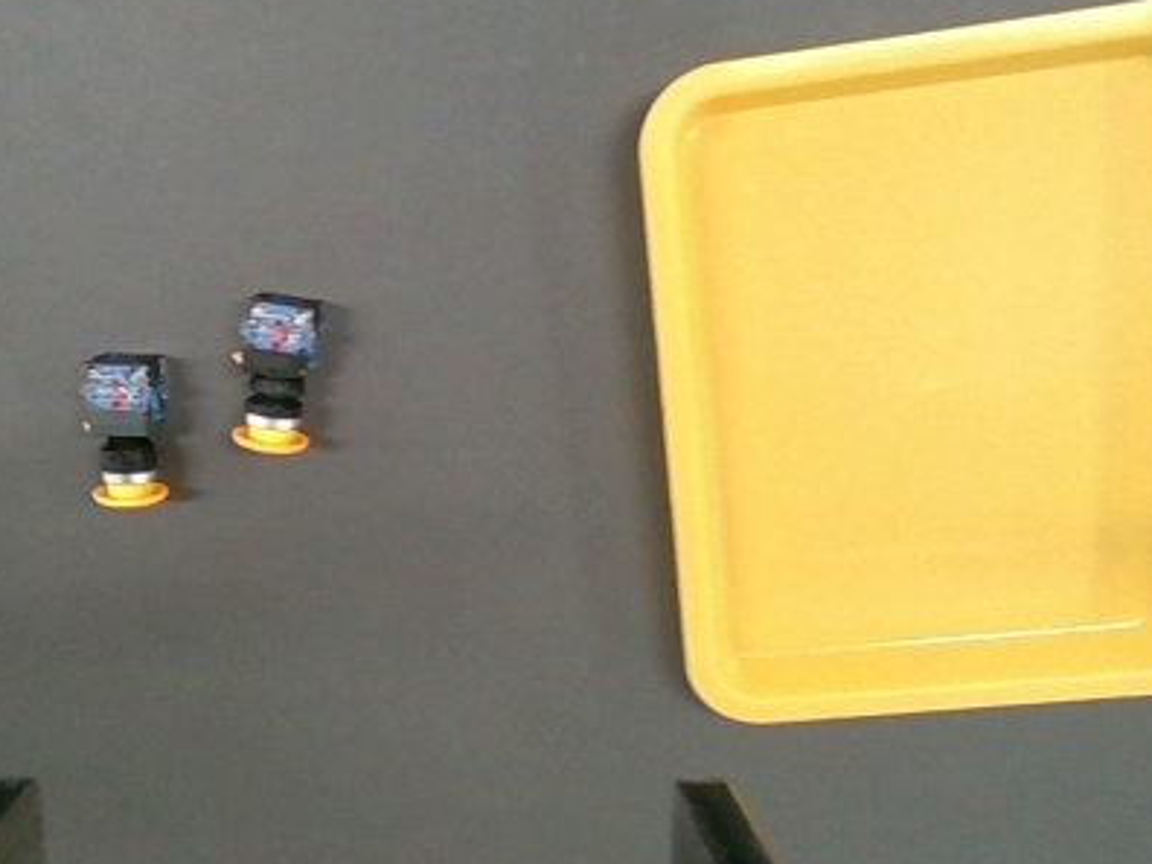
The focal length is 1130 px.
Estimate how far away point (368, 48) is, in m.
0.543
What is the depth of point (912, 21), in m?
0.508
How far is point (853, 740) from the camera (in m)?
0.614
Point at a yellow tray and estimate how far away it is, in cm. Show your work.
Position in the image: (955, 263)
Opposite edges: (950, 34), (1001, 701)
Span in the image = sqrt((1001 - 950)^2 + (701 - 34)^2) = 669 px
Actual span: about 32.9 cm
Distance from the camera = focal length * actual span / span in the image = 1130 * 32.9 / 669 = 55.6 cm
